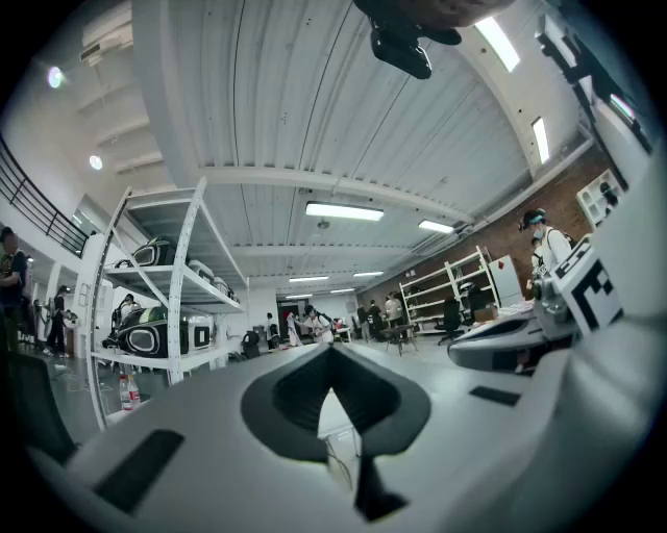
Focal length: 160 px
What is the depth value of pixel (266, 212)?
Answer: about 232.5 cm
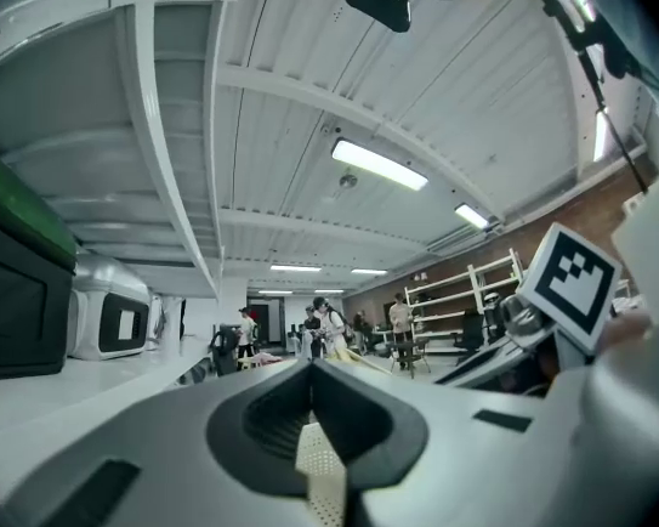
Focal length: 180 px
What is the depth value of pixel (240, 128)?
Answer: about 140.5 cm
